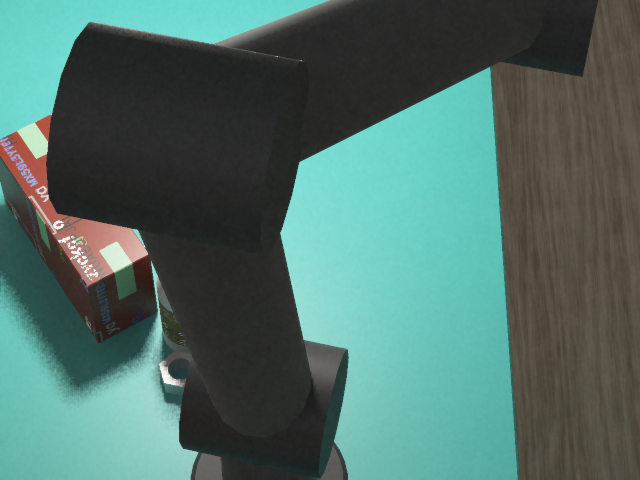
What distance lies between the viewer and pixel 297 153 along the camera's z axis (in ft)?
3.057

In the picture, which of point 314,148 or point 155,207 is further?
point 314,148

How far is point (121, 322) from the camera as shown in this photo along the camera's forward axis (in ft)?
5.203

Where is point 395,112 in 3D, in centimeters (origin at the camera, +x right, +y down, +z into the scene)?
(4.2, -7.1, 103.3)

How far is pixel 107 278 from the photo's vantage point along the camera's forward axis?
59.87 inches

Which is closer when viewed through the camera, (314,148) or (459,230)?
(314,148)

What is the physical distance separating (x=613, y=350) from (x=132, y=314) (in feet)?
4.038

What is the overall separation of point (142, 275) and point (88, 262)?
49mm

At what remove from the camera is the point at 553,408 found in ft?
8.575

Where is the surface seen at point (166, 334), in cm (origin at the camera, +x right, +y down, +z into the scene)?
(-13.1, 8.1, 157.5)

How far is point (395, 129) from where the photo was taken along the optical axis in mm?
1717

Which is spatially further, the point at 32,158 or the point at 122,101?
the point at 32,158

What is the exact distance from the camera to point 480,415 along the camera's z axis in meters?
1.554

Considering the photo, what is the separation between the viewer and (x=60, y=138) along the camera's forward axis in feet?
2.834

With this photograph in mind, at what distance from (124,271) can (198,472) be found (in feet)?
0.584

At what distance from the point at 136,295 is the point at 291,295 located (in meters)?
0.454

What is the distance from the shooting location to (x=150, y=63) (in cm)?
86.8
